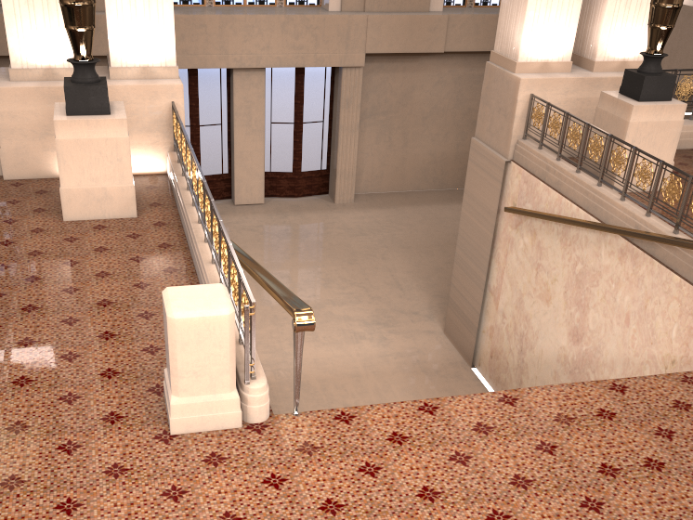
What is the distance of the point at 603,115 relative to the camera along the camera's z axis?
31.8ft

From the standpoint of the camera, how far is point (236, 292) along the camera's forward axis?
17.8ft

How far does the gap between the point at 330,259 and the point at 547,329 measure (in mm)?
5856

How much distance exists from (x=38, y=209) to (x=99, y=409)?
373cm

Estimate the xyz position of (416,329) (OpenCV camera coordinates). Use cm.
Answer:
(108, 106, 1264)

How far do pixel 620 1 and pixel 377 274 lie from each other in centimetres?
582

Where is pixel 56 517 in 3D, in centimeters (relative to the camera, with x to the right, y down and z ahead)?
(-153, 135, 411)

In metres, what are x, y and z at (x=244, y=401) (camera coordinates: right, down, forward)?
(-0.63, 0.87, 4.98)

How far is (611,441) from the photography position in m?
5.08

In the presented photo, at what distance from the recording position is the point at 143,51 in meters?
9.09

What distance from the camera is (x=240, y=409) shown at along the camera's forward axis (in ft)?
16.1

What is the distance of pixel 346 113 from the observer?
1684 centimetres

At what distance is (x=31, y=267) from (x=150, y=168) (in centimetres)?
266

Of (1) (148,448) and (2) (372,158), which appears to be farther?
(2) (372,158)

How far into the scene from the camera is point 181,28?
15.3m

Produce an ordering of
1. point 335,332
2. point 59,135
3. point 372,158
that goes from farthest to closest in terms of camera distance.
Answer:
point 372,158
point 335,332
point 59,135

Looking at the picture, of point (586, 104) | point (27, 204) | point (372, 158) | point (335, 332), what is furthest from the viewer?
point (372, 158)

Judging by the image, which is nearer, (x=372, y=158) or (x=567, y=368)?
(x=567, y=368)

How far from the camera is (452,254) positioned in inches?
606

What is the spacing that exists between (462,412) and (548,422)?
550 mm

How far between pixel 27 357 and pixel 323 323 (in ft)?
24.0

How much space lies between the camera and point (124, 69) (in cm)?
908
